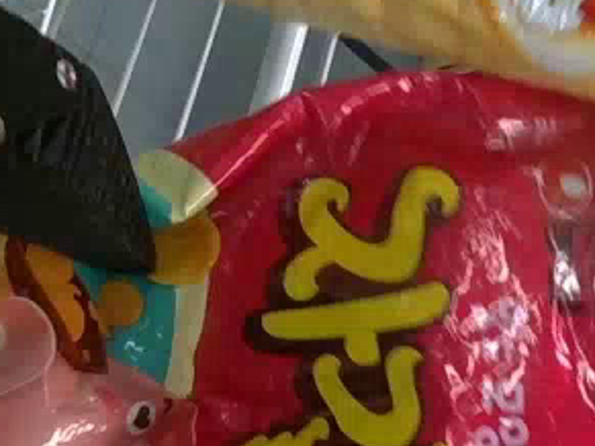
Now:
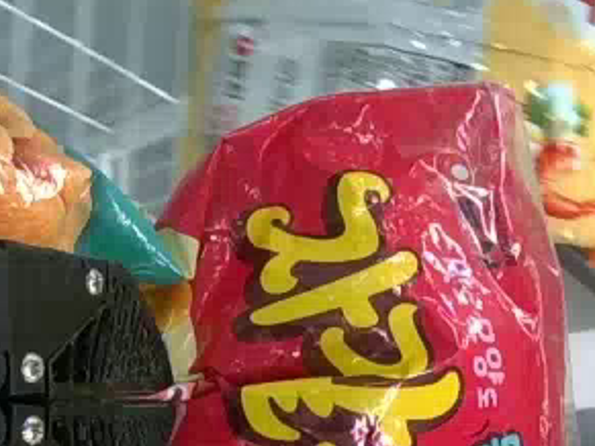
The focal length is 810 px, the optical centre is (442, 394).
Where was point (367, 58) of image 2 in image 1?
out of view
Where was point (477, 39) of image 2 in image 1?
out of view
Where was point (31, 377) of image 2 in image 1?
moved
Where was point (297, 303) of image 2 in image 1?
moved
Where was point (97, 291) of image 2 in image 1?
moved
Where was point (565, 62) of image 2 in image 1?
out of view
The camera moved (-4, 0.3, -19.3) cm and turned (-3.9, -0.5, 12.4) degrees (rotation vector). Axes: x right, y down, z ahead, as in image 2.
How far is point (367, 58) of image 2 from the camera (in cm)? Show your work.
In image 1: out of view, so can't triangulate
Depth ≈ 33.2 cm
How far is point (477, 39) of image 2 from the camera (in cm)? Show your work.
In image 1: out of view, so can't triangulate
Depth ≈ 33.3 cm
